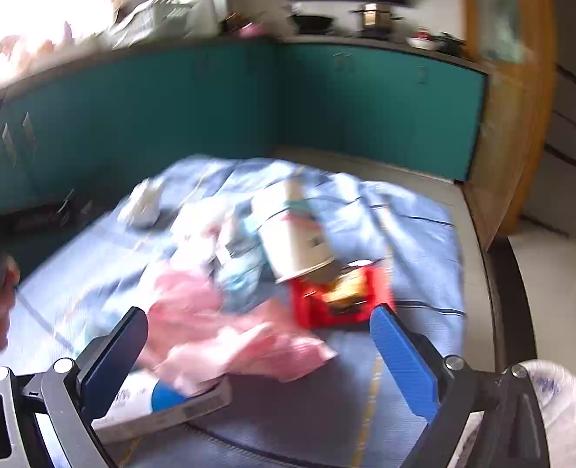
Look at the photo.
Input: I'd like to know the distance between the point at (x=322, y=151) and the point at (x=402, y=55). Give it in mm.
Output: Approx. 833 mm.
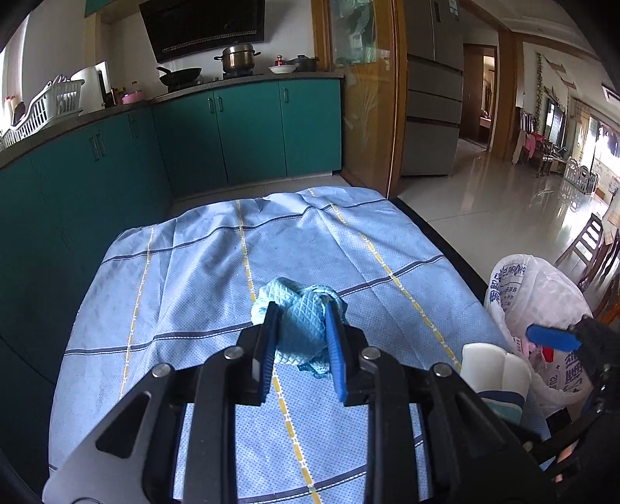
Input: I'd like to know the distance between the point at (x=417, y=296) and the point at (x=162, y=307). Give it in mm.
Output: Approx. 292 mm.
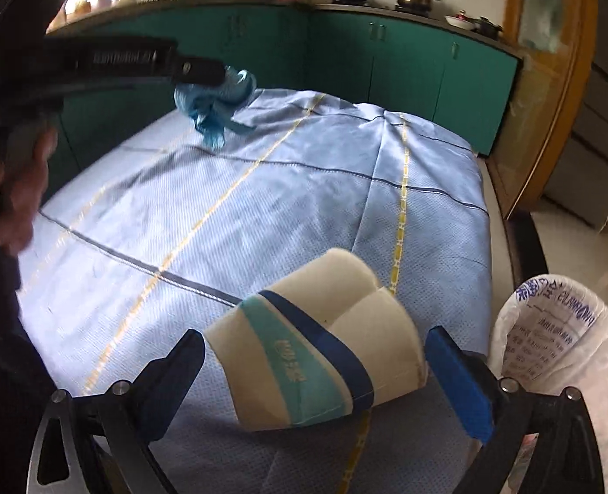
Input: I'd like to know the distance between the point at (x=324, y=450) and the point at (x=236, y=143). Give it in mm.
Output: Approx. 329 mm.
